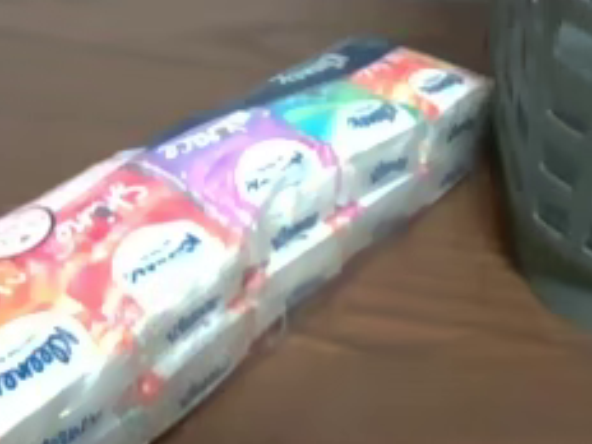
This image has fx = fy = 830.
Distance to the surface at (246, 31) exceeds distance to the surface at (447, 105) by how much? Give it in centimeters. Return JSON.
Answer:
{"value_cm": 16.6}
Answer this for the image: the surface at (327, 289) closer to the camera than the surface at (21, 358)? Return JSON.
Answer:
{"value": false}
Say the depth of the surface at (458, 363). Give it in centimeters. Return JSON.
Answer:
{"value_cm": 30.7}
